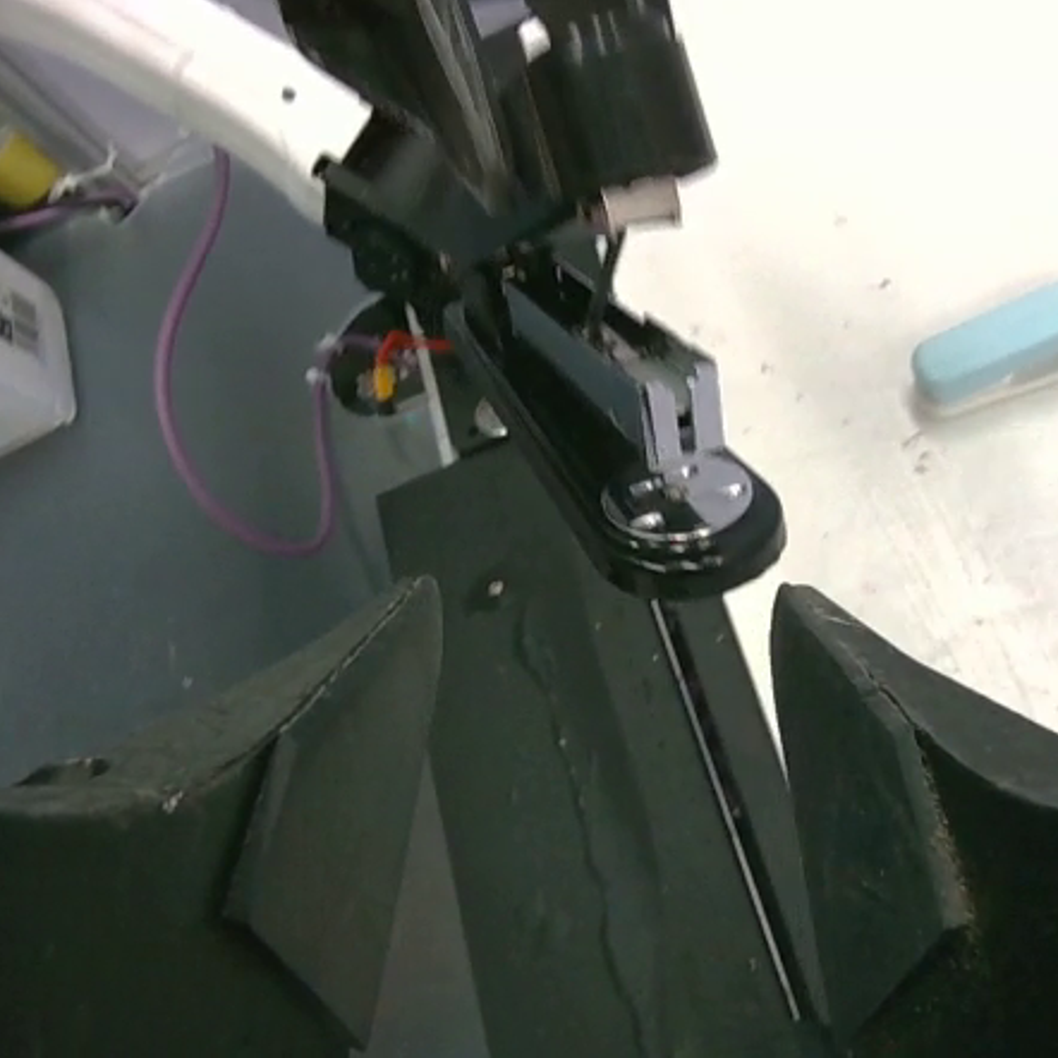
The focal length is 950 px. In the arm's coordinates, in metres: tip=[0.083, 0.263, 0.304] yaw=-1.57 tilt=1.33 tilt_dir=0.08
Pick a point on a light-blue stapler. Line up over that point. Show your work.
Light-blue stapler: at (1054, 333)
Where the gripper would land: (815, 817)
Gap right in the image ≈ 0.131 m
Gap up in the image ≈ 0.203 m
Image right, in the arm's axes = (cos(yaw), sin(yaw)) = (cos(-1.57), sin(-1.57)) = (0.001, -1.000)
Image up, in the arm's axes = (-sin(yaw), cos(yaw)) = (1.000, 0.001)
Move = gap right * image right + gap up * image up = 0.131 * (0.001, -1.000) + 0.203 * (1.000, 0.001) = (0.203, -0.131) m
New position = tip + move = (0.083, 0.263) + (0.203, -0.131) = (0.286, 0.132) m
Length of the move = sqrt(0.203^2 + (-0.131)^2) = 0.242 m
Lined up to begin with (within 0.02 m)? 0.242 >= 0.02, so no
